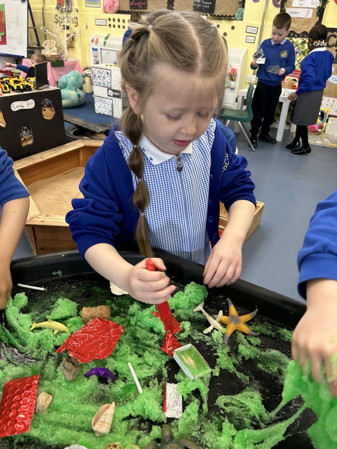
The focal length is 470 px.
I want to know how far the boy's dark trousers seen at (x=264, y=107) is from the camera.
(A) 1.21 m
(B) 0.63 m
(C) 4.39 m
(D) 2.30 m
(C)

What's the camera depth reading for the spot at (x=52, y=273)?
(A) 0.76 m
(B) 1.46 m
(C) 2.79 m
(B)

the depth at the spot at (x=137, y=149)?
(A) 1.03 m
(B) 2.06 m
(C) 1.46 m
(C)

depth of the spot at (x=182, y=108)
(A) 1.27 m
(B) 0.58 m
(A)

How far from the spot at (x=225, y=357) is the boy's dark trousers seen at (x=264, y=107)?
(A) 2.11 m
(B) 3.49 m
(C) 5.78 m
(B)

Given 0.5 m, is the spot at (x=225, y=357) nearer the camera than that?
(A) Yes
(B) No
(B)

